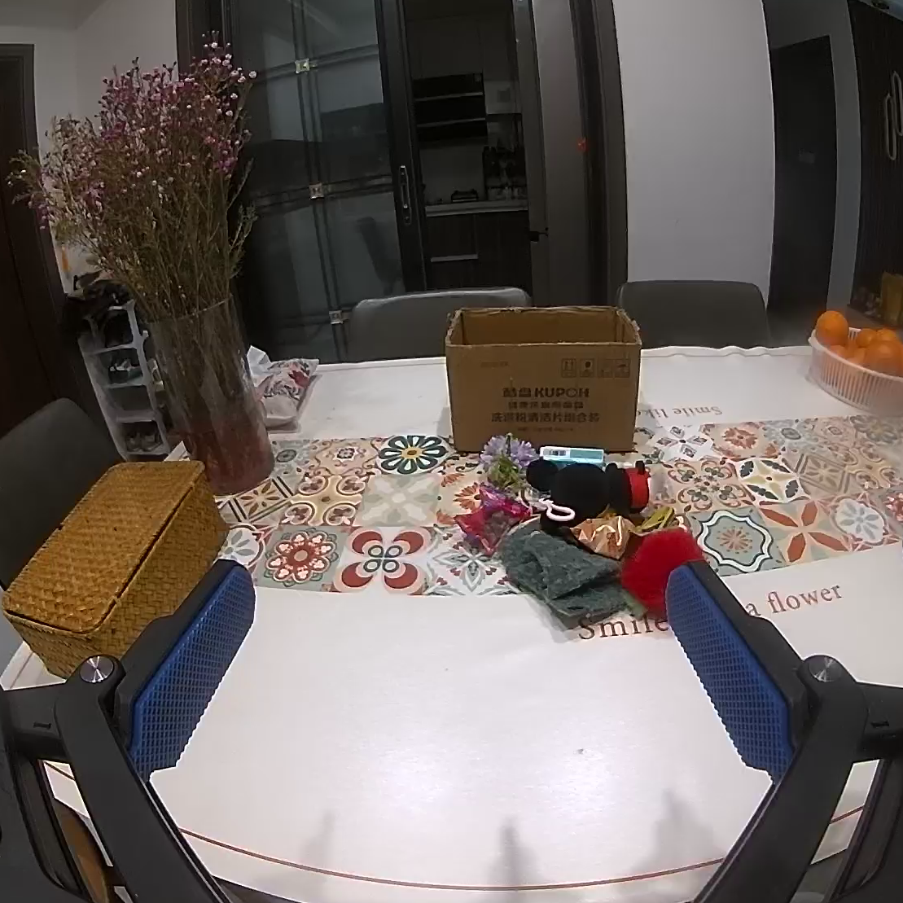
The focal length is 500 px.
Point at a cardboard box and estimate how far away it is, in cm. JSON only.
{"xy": [545, 377], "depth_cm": 58.2}
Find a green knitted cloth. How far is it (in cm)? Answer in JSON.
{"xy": [576, 582], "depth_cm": 39.5}
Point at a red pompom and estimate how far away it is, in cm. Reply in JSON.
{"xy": [644, 575], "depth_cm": 38.4}
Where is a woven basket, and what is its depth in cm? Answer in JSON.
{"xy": [129, 553], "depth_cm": 37.7}
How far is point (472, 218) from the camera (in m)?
3.38
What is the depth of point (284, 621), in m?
0.43
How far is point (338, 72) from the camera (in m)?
1.44
